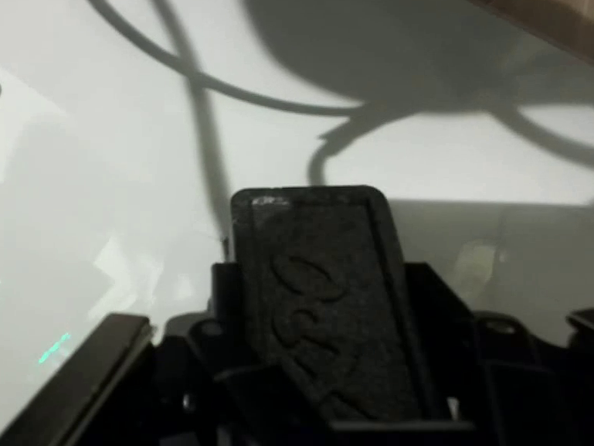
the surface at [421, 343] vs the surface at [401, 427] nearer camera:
The surface at [401, 427]
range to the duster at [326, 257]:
16cm
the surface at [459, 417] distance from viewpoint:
13cm
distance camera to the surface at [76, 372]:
10cm
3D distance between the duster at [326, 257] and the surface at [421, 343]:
3cm
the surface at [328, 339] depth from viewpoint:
15cm
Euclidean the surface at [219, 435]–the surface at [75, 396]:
3cm
